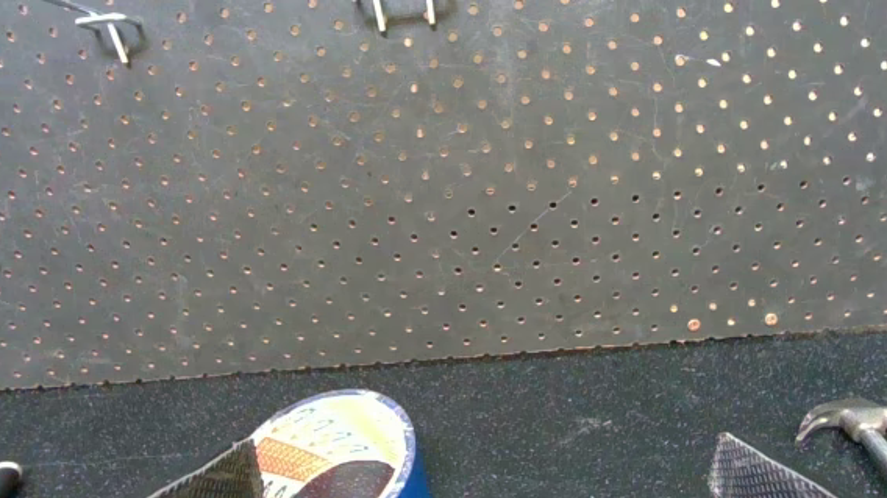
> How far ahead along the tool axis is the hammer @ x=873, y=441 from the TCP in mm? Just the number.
115
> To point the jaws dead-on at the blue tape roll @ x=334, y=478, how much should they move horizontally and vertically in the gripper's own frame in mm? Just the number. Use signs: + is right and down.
-86, 153
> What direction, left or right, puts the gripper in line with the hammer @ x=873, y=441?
right
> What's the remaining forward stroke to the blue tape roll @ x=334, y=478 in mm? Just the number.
122
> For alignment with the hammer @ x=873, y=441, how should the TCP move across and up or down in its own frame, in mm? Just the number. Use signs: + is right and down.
189, 113
